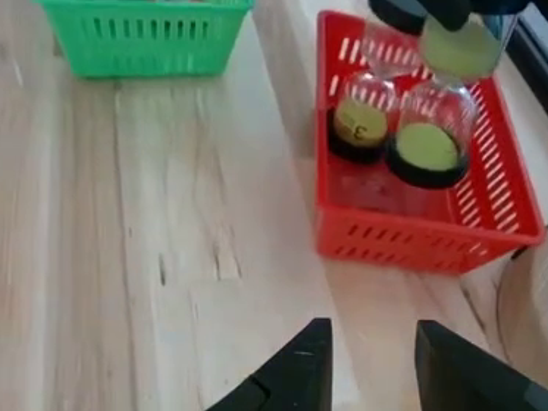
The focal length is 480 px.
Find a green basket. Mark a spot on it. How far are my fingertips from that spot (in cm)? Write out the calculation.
Where the fingertips would meet: at (375, 339), depth ≈ 10.9 cm
Green basket: at (125, 37), depth ≈ 25.9 cm
Forward = object depth − fingertip depth = 25.9 − 10.9 = 15.0 cm
Right of the fingertips ≈ -12.2 cm
Down from the fingertips ≈ -13.9 cm
Total distance = √(forward² + right² + down²) = √(15.0² + (-12.2)² + (-13.9)²) = 23.8 cm
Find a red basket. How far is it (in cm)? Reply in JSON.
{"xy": [390, 223], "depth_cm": 21.9}
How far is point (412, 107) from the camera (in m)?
0.26
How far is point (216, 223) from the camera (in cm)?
25.2
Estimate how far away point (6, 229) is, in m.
0.22
